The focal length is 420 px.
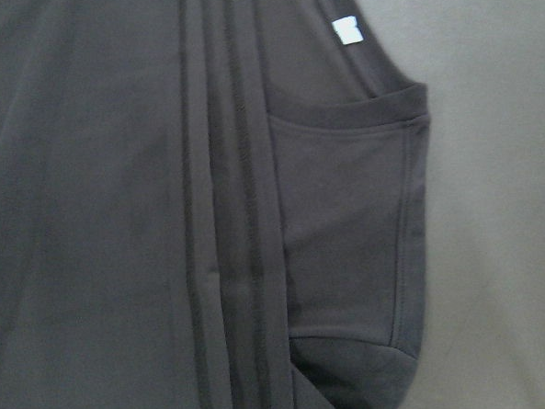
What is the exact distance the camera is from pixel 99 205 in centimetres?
28.5

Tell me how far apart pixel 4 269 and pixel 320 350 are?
22.3cm

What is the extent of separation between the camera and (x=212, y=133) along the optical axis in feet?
0.903

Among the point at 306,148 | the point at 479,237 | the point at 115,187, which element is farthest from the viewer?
the point at 115,187

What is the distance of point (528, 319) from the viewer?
8.71 inches

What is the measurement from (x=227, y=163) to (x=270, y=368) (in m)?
0.125

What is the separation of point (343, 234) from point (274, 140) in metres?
0.073

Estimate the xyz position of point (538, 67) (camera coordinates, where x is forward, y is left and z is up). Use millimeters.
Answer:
(240, -150, 77)

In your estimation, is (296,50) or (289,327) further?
(296,50)

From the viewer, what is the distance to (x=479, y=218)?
0.234m

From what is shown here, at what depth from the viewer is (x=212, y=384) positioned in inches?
9.75

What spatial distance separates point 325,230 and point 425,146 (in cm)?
7.5

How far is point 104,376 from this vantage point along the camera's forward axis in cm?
26.4

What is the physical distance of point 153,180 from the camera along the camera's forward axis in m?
0.279

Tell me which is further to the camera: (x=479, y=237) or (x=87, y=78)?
(x=87, y=78)

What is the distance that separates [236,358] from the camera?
248 mm

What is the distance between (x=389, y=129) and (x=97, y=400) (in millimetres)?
243

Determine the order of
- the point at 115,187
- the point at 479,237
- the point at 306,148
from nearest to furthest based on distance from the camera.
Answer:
the point at 479,237 < the point at 306,148 < the point at 115,187

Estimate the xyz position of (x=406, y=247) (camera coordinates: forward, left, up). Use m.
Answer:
(0.238, -0.075, -0.024)

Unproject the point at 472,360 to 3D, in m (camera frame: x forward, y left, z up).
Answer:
(0.223, -0.104, -0.081)

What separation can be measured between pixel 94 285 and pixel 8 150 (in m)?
0.125

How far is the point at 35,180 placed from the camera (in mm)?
299

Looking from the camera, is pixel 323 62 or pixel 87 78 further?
pixel 87 78
